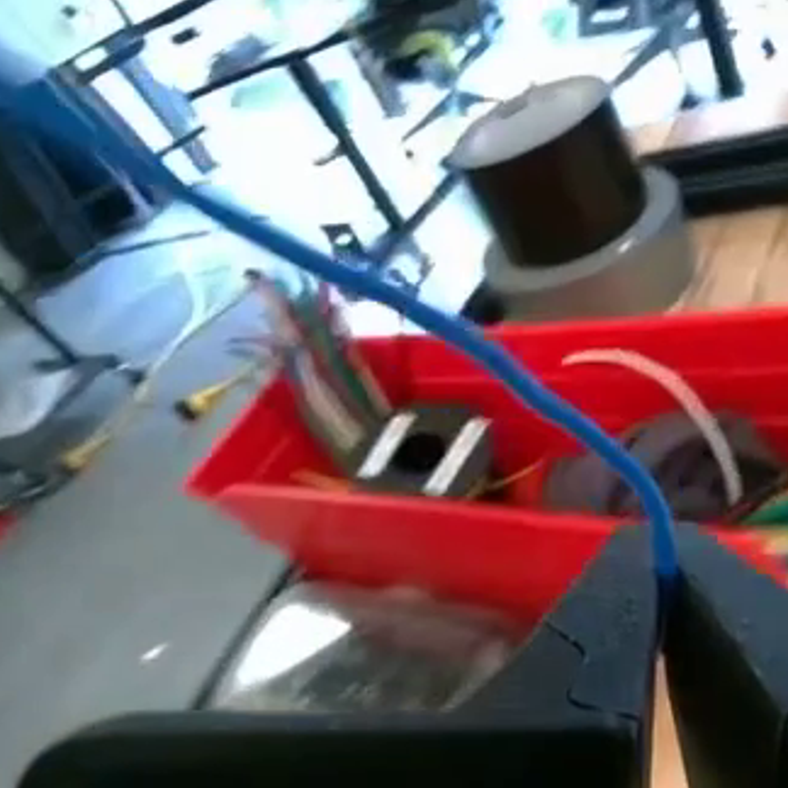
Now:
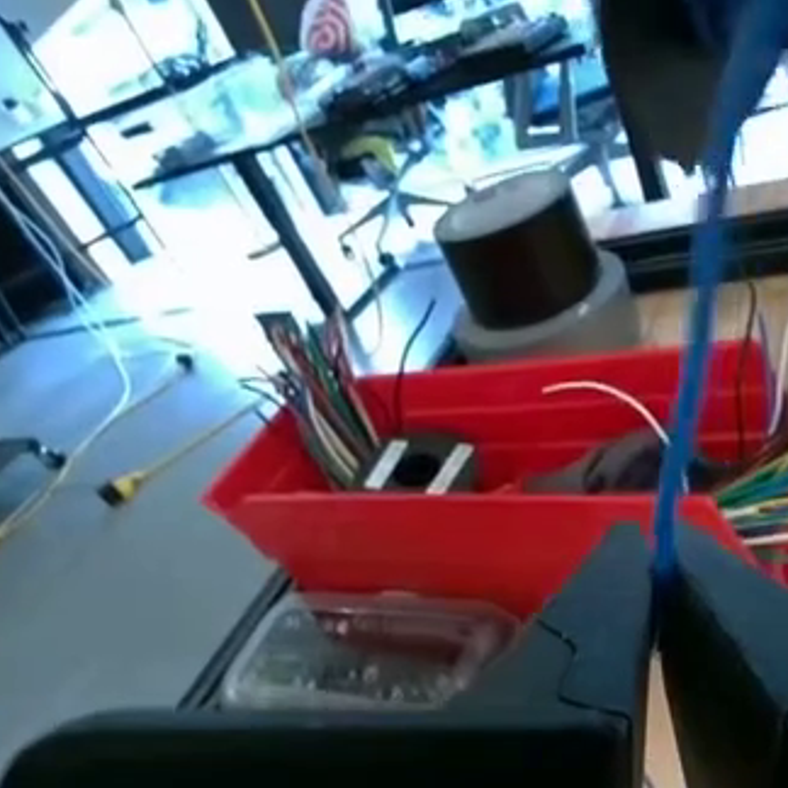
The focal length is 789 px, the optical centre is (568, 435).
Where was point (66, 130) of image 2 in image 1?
[125, 37]
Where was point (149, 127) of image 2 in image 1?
[195, 32]
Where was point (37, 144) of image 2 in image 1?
[100, 54]
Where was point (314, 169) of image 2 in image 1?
[372, 68]
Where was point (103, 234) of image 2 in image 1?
[173, 144]
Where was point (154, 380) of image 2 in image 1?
[225, 295]
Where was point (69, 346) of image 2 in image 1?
[143, 262]
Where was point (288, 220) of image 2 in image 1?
[343, 126]
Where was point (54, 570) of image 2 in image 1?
[139, 484]
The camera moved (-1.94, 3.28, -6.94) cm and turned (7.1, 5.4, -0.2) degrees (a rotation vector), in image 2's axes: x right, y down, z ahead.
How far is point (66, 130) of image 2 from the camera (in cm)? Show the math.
In image 1: (125, 37)
Lens distortion: small
With the camera's turn undone = (125, 37) rotated by (-7.1, -5.4, 0.2) degrees = (51, 132)
Shift in x = 51 - 66 = -15 px
Pixels from centre = 51 - 568 = -517 px
Depth = (focal length × move right - pixels from centre × move ahead) / shift = (789 × (-1.94) - (-517) × (-6.94)) / (-15) = (-1530.66 - 3587.98) / (-15) = -5118.64 / (-15) = 341.2 cm
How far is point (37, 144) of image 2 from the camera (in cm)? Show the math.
In image 1: (100, 54)
Lens distortion: too large to triangulate
Depth by eye ≈ 352.1 cm
